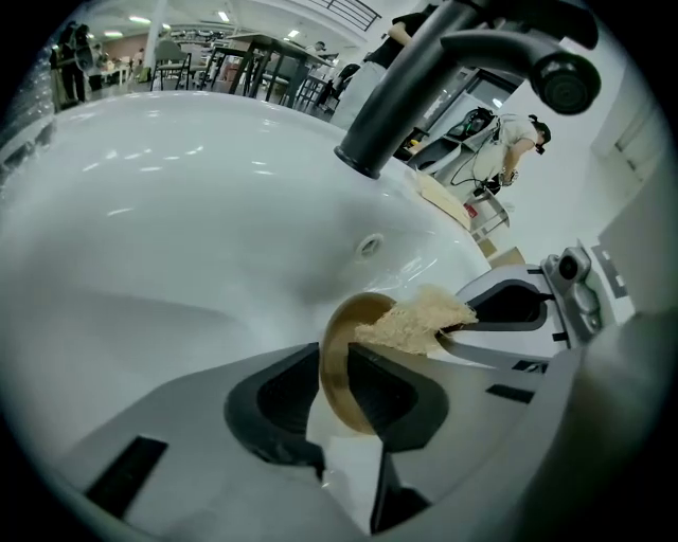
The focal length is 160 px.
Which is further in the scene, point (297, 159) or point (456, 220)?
point (456, 220)

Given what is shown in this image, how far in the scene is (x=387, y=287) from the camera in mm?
154

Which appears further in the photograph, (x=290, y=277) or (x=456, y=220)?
(x=456, y=220)

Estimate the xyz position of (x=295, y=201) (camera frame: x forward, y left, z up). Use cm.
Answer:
(8.4, 2.3, 3.6)

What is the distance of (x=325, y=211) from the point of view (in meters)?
0.10

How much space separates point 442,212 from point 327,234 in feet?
0.71

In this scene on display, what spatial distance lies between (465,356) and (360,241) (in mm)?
114

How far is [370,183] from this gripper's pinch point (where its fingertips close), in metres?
0.12

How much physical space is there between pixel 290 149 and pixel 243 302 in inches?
4.03

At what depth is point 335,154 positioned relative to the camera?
108 millimetres

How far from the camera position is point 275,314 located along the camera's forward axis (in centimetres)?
10.3

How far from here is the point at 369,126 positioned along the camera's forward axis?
8.9 cm

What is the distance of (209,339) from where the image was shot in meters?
0.07

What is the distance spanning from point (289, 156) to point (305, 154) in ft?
0.04

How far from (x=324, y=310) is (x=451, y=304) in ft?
0.31

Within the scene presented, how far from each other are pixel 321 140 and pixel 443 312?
0.16 metres

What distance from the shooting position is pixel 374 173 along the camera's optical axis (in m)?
0.12

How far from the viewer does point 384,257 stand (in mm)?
143

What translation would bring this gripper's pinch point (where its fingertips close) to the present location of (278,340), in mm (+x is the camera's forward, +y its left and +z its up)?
(1, 52, -3)

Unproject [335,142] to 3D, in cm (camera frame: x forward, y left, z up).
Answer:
(11.3, 0.1, 10.3)

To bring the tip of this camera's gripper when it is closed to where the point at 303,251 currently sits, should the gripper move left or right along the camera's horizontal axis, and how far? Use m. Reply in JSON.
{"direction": "left", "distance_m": 0.029}

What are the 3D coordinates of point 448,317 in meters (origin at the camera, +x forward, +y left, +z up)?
(0.094, -0.077, -0.035)

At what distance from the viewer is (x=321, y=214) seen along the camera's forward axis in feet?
0.31

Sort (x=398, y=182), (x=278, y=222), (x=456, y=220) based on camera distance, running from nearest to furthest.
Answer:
1. (x=278, y=222)
2. (x=398, y=182)
3. (x=456, y=220)

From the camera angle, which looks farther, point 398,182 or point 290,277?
point 398,182

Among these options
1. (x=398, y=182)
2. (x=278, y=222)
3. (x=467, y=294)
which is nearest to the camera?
(x=278, y=222)

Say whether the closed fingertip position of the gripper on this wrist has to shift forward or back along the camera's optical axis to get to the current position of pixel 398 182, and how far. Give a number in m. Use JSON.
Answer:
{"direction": "forward", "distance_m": 0.045}
